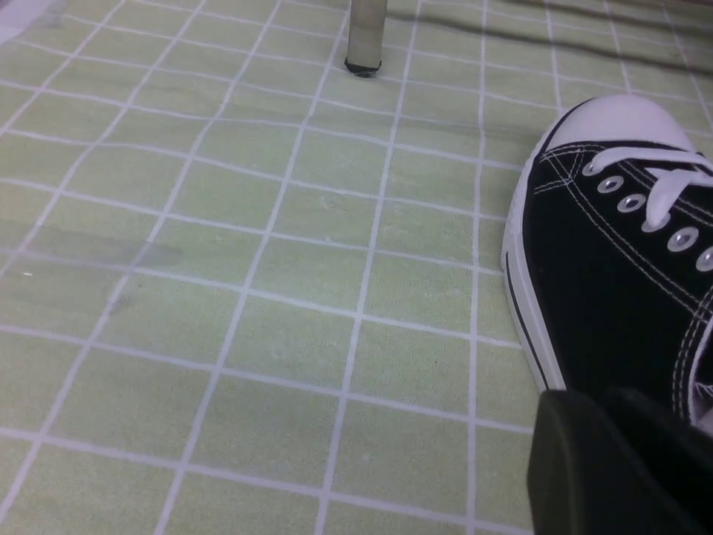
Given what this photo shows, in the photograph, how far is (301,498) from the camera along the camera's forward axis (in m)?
0.220

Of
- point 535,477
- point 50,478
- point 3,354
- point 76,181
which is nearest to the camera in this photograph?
point 535,477

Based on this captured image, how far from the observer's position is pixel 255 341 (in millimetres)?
262

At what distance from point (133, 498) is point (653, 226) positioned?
0.640 ft

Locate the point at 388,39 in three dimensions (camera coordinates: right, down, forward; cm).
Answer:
(2.1, -15.1, 45.0)

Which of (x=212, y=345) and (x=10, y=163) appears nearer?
(x=212, y=345)

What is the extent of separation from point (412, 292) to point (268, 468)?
102 mm

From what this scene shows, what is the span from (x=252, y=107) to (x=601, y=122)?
0.182 m

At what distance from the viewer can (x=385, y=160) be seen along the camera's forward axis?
1.166ft

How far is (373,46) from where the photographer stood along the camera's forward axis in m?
0.404

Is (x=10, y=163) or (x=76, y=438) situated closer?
(x=76, y=438)

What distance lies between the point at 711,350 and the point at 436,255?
0.128m

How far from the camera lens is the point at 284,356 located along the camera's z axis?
0.849ft

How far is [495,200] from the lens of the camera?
0.342 meters

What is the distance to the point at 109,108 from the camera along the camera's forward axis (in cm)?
35.8

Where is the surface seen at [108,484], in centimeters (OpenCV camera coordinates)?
(-8.1, 7.0, 21.5)

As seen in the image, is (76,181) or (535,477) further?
(76,181)

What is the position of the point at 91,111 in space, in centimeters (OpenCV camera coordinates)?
(-14.0, -8.2, 35.3)

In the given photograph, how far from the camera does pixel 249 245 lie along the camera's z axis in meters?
0.298

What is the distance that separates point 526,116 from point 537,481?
31.8 cm

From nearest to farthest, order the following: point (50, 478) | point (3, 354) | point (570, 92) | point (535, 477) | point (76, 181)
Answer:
point (535, 477) → point (50, 478) → point (3, 354) → point (76, 181) → point (570, 92)

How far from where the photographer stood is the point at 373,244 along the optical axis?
0.309 metres
